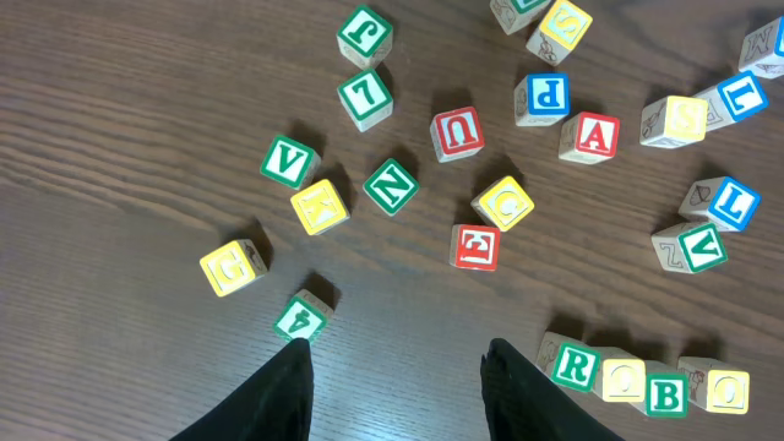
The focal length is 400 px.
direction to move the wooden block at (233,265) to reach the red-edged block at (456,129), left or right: right
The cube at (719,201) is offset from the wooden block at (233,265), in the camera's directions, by 34.4cm to the right, 4.4cm up and 0.8cm forward.
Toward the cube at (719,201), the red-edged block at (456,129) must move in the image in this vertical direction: down.
